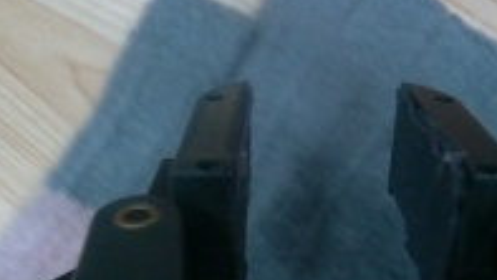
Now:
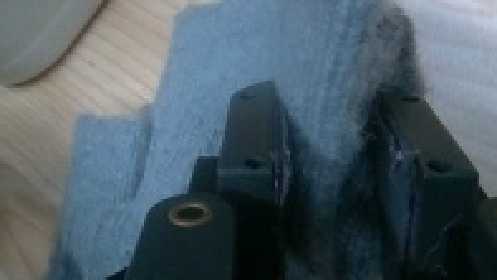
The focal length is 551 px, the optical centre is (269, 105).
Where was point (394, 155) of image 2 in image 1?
on the gripper
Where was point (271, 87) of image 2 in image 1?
moved
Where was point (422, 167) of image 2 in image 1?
on the gripper
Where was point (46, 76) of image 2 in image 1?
out of view
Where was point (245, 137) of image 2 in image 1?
on the gripper
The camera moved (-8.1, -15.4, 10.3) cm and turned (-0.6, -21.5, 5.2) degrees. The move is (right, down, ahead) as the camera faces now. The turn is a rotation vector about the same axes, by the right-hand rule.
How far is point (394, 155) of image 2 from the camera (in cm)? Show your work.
Same point in image 1: it moves with the camera, so can't triangulate
Depth by eye ≈ 8.4 cm
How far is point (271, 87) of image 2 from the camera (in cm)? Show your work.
Same point in image 1: it moved, so can't triangulate
Depth by eye ≈ 11.1 cm
